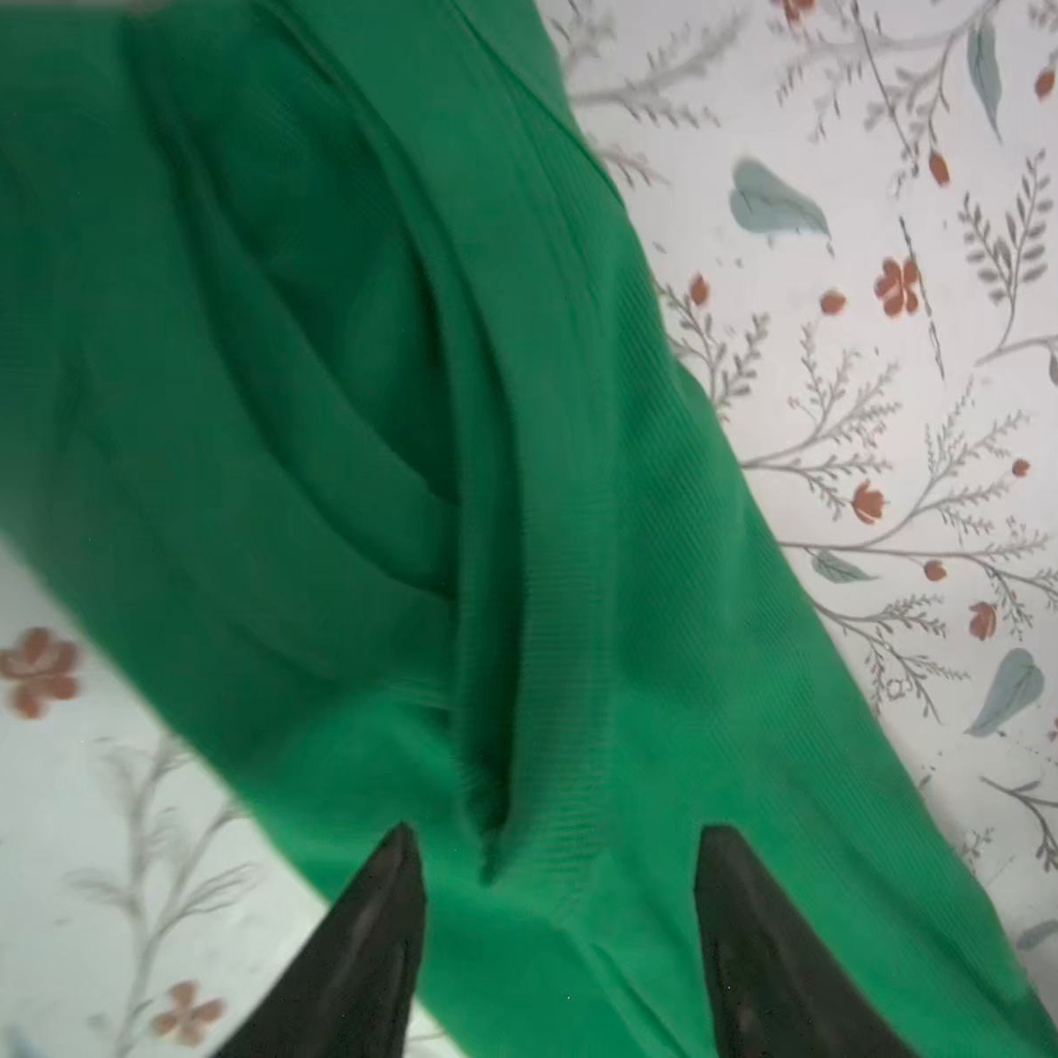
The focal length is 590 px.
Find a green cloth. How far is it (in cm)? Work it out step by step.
Position in the image: (296, 383)
Endpoints: (137, 685), (702, 397)
Size in pixels = √((702 - 137)² + (685 - 397)²) = 634 px
Real size ≈ 14.3 cm
Distance from the camera = focal length · real size / size in pixels = 590 · 14.3 / 634 = 13.3 cm
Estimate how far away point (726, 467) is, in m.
0.155
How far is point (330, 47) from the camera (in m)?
0.119
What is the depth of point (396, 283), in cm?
12.8
